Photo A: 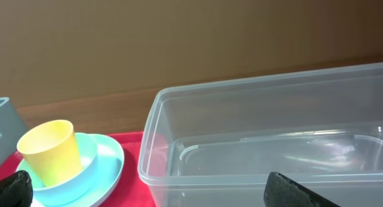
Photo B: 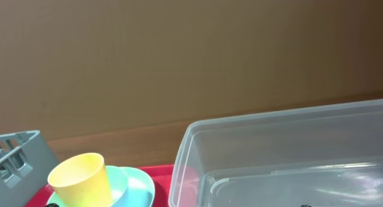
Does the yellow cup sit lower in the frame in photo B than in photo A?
yes
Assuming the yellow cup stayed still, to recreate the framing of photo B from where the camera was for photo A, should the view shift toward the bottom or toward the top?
toward the top
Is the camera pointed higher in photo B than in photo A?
yes
